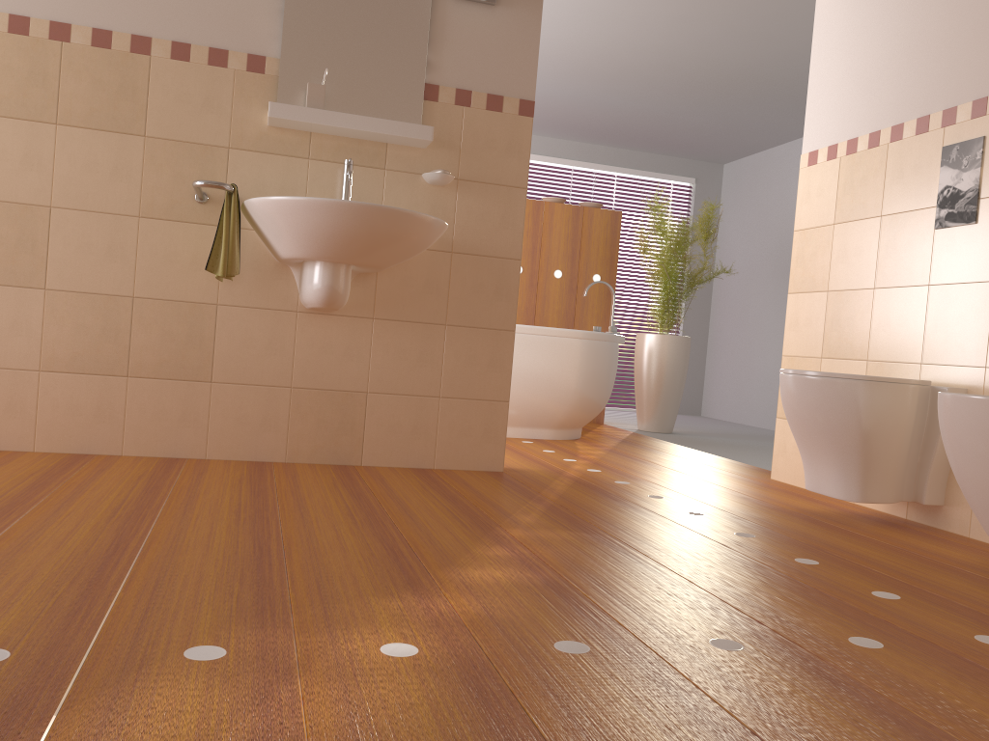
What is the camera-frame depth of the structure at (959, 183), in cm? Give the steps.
Opposite edges: (963, 141), (955, 226)
Physical size across the line of sight ≈ 28.1 cm
Size in pixels = sqrt((963 - 955)^2 + (226 - 141)^2) = 85 px
Focal length ≈ 860 px
Distance = focal length * physical size / size in pixels = 860 * 28.1 / 85 = 284.3 cm
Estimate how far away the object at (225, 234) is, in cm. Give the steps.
Opposite edges: (237, 185), (212, 273)
Physical size across the line of sight ≈ 29.5 cm
Size in pixels = sqrt((237 - 212)^2 + (273 - 185)^2) = 91 px
Distance = focal length * physical size / size in pixels = 860 * 29.5 / 91 = 278.8 cm
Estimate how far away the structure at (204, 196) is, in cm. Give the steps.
Opposite edges: (192, 186), (234, 186)
Physical size across the line of sight ≈ 13.5 cm
Size in pixels = 234 - 192 = 42 px
Distance = focal length * physical size / size in pixels = 860 * 13.5 / 42 = 276.4 cm
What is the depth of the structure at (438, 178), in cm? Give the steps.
Opposite edges: (422, 177), (454, 177)
Physical size across the line of sight ≈ 11.5 cm
Size in pixels = 454 - 422 = 32 px
Distance = focal length * physical size / size in pixels = 860 * 11.5 / 32 = 309.1 cm
